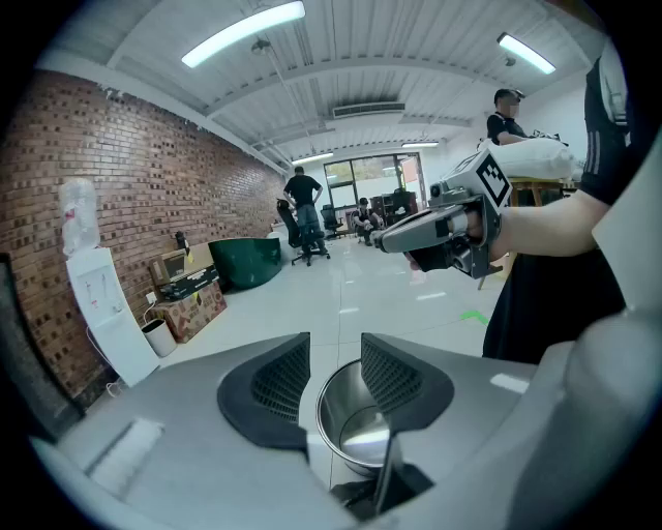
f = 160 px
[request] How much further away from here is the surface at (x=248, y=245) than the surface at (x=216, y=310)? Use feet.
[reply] 1.4 feet.
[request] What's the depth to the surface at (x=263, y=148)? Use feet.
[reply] 10.2 feet.
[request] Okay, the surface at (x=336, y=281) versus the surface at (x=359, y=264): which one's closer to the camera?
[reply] The surface at (x=336, y=281).
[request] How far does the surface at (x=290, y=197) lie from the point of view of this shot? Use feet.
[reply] 9.2 feet.
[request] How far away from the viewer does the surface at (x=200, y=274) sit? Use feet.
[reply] 3.9 feet.
